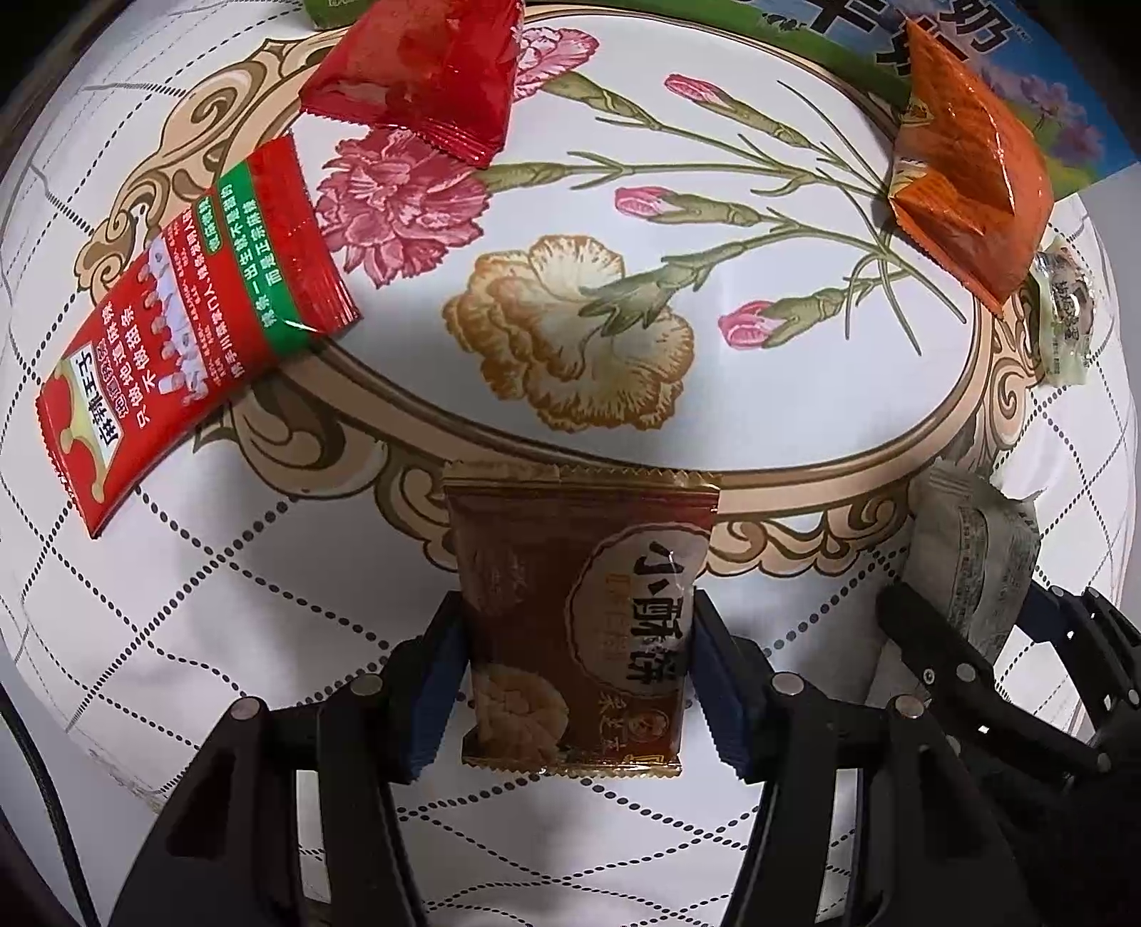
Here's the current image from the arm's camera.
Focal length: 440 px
Quick check: width of the brown biscuit packet located at <580, 565>? about 5.7 centimeters
From the camera, how far is the brown biscuit packet located at <580, 565>? about 10.1 centimeters
